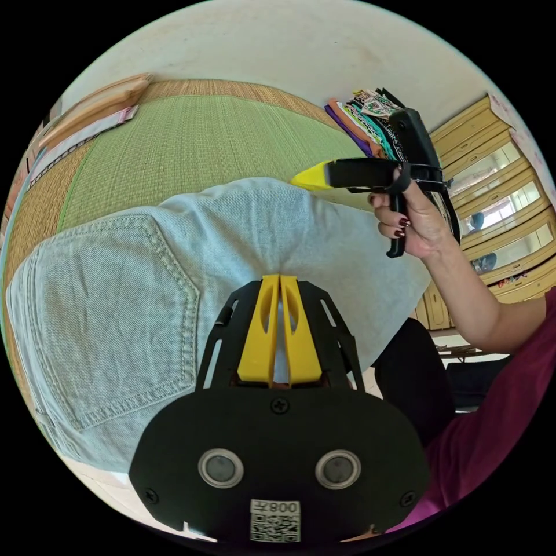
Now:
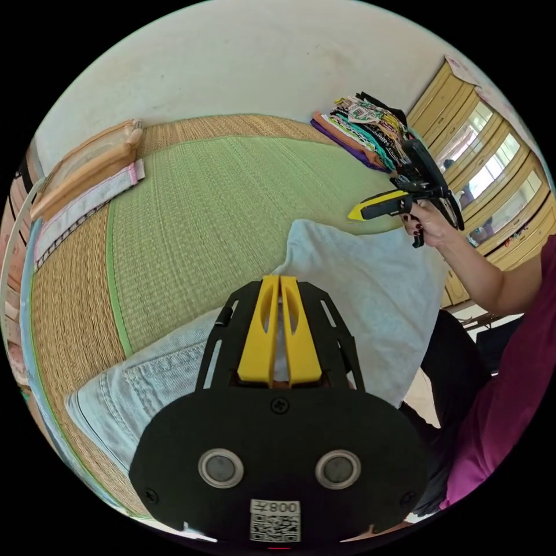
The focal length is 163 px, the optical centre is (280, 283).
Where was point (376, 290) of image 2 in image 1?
[320, 257]
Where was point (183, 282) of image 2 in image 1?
[113, 200]
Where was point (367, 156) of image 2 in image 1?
[371, 148]
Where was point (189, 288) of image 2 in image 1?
[114, 205]
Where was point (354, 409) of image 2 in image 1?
on the gripper
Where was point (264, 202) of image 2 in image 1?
[222, 148]
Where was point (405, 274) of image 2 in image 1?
[370, 258]
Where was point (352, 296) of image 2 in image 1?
[278, 249]
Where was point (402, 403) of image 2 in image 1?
hidden
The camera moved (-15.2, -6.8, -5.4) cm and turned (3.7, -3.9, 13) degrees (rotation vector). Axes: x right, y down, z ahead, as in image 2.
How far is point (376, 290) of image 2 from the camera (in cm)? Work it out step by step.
Match in image 1: (320, 257)
Lens distortion: too large to triangulate
Depth by eye ≈ 36.9 cm
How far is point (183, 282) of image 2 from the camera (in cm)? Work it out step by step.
Match in image 1: (113, 200)
Lens distortion: too large to triangulate
Depth by eye ≈ 26.2 cm
